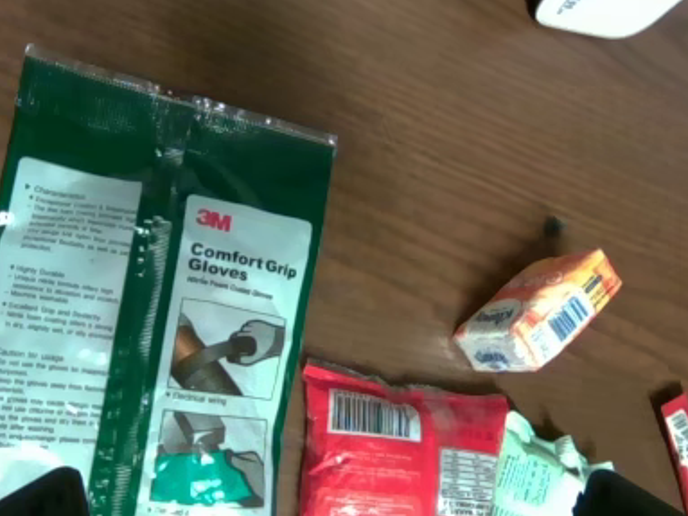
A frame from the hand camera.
Measured horizontally, which side edge of the photo is a shorter distance from the small orange box located at (548, 302): right or left?
Right.

Moving sideways at a steady speed, the small orange box located at (548, 302) would exit the picture quickest by heading which way, left or right?
Right.

